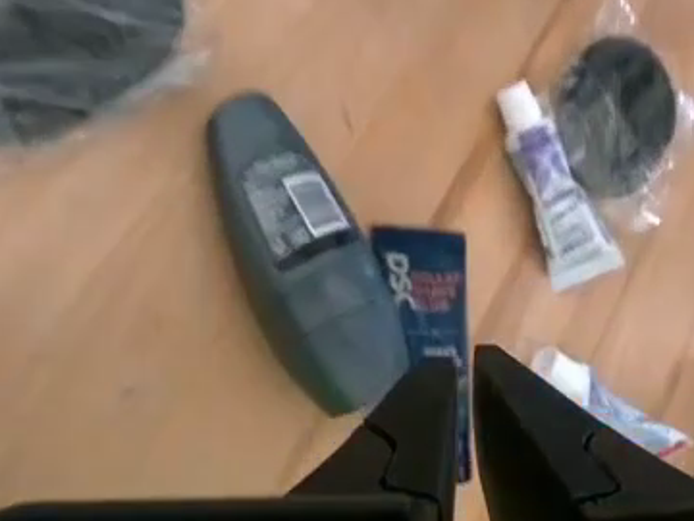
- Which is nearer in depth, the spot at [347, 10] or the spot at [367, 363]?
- the spot at [367, 363]
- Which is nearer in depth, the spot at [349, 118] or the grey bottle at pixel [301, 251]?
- the grey bottle at pixel [301, 251]
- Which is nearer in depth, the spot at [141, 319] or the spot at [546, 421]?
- the spot at [546, 421]
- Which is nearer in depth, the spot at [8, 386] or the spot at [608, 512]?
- the spot at [608, 512]
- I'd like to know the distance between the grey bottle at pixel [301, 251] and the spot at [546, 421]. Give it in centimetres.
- 13.8cm
